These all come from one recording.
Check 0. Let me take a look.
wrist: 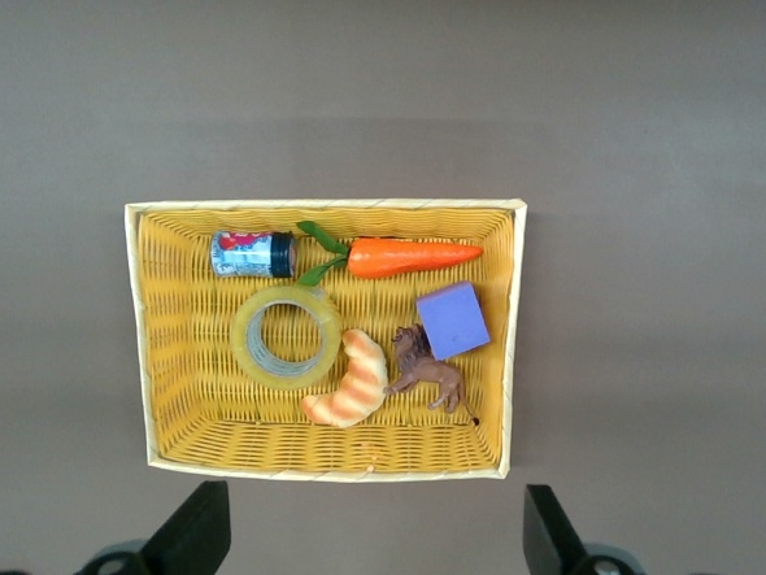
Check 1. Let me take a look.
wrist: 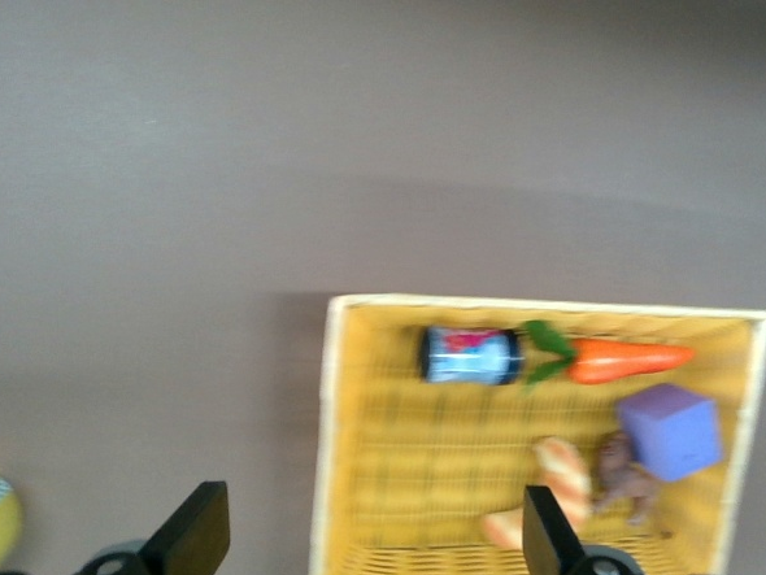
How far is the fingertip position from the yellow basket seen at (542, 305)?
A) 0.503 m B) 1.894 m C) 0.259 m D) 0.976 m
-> C) 0.259 m
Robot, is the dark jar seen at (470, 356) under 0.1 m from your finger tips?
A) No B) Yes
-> A) No
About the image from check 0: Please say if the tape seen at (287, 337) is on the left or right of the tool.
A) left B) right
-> A) left
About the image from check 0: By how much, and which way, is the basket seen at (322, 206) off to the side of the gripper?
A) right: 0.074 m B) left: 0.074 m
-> B) left: 0.074 m
